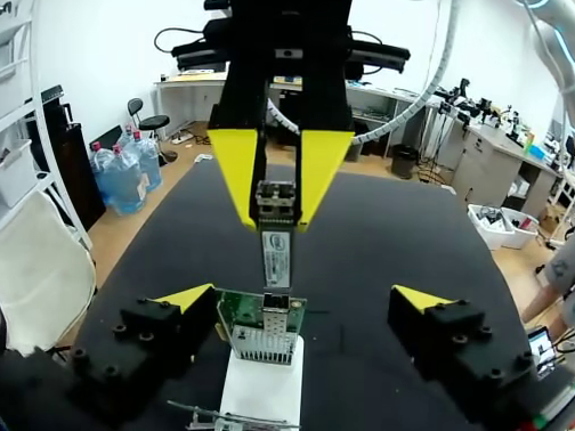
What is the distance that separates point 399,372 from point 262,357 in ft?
0.535

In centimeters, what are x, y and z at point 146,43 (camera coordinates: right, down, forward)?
(-151.8, -174.4, 169.5)

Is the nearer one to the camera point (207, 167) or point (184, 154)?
point (207, 167)

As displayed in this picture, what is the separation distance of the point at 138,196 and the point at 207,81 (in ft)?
4.445

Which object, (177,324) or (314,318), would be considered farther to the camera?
(314,318)

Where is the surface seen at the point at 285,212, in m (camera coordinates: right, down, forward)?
(-0.001, -0.001, 0.115)

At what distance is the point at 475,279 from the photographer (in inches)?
12.44

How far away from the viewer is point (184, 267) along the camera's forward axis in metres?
0.327

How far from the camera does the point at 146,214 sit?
60.27 inches

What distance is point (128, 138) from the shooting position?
156.0 cm

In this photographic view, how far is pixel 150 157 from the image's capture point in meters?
1.585

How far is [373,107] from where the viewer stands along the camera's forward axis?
2.382 m

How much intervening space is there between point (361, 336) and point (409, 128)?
108.73 inches

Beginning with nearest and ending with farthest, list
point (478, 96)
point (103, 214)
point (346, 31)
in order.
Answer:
1. point (346, 31)
2. point (103, 214)
3. point (478, 96)

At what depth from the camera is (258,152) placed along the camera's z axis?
12.4 cm

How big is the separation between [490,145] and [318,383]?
73.29 inches

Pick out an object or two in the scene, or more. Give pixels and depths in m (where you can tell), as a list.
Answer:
- white rack (258, 407)
- green network card (258, 324): 0.162 m

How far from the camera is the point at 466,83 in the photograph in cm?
140.3
